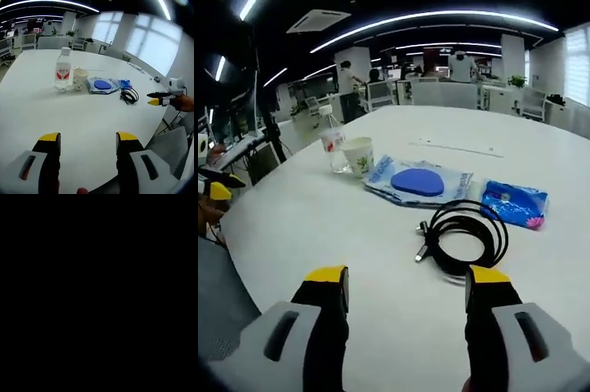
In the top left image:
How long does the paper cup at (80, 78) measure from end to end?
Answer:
Approximately 10 centimetres
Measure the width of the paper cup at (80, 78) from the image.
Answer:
Approximately 5 centimetres
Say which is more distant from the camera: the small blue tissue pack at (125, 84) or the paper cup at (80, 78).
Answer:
The small blue tissue pack
